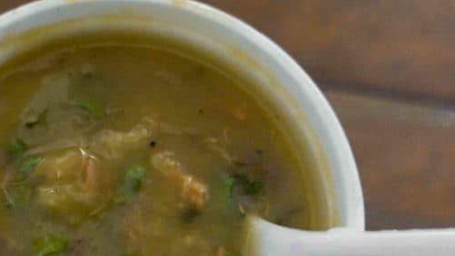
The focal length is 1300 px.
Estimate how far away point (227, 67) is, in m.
0.298
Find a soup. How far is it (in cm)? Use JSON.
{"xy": [109, 232], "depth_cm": 28.7}
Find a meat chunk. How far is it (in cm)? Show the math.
Position in the image: (123, 140)
Endpoints: (94, 150), (156, 125)
Span in pixels = √((156 − 94)² + (150 − 125)²) = 67 px
Actual span ≈ 1.5 cm
Depth = focal length × actual span ÷ span in pixels = 1300 × 1.5 ÷ 67 = 29.1 cm
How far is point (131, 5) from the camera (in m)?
0.292
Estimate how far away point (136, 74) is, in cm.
30.0
